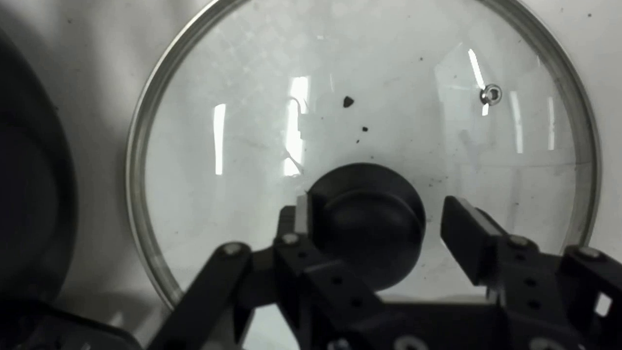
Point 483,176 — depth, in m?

0.188m

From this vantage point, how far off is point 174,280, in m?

0.218m

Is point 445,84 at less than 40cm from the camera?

yes

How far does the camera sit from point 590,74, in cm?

16.6cm

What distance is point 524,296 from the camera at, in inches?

3.5in

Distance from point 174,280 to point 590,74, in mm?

245mm

